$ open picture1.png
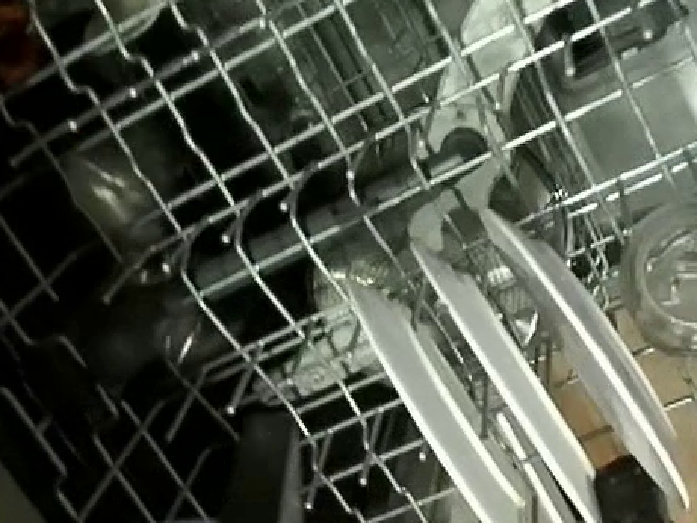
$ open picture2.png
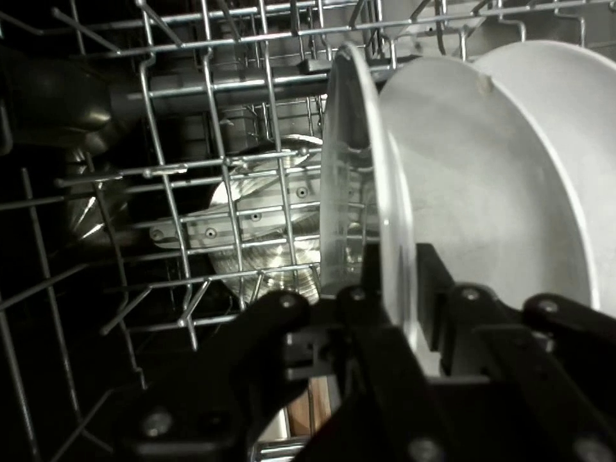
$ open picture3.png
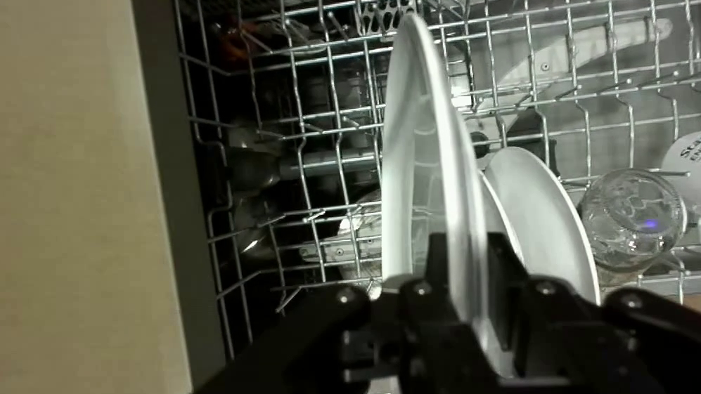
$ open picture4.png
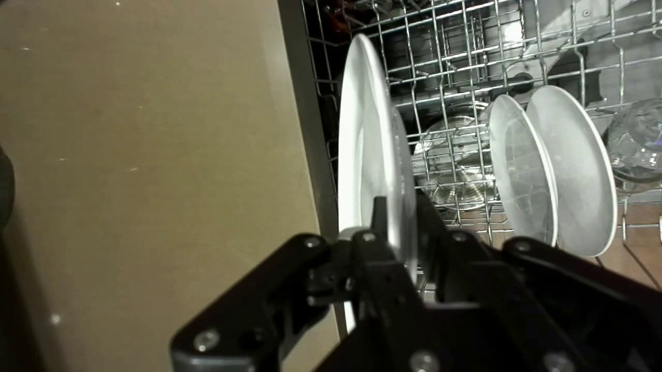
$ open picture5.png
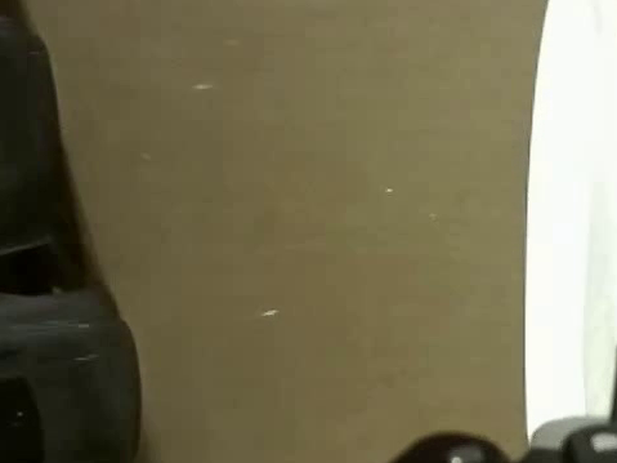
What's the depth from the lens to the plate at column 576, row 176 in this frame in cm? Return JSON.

{"value_cm": 24.8}

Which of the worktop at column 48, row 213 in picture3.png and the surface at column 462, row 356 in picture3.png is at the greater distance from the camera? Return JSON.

{"value": "worktop at column 48, row 213 in picture3.png"}

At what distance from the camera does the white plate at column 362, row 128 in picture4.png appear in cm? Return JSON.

{"value_cm": 25.1}

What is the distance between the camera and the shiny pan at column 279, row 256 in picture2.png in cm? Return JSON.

{"value_cm": 37.3}

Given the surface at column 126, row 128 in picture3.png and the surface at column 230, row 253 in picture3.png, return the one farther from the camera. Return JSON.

{"value": "surface at column 230, row 253 in picture3.png"}

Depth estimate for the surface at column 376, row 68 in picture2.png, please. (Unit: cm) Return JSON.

{"value_cm": 31.0}

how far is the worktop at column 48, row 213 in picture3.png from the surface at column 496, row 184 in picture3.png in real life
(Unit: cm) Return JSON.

{"value_cm": 34.6}

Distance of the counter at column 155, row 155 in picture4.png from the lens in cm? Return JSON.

{"value_cm": 39.3}

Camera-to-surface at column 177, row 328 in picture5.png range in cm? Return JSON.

{"value_cm": 57.6}

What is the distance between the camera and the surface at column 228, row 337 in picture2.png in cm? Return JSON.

{"value_cm": 10.9}

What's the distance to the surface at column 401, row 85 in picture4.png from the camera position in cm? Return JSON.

{"value_cm": 58.7}

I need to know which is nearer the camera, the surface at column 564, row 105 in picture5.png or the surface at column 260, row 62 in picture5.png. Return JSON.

{"value": "surface at column 564, row 105 in picture5.png"}

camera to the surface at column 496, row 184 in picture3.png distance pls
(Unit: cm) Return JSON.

{"value_cm": 46.5}

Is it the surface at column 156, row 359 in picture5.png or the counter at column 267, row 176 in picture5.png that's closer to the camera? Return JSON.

{"value": "counter at column 267, row 176 in picture5.png"}

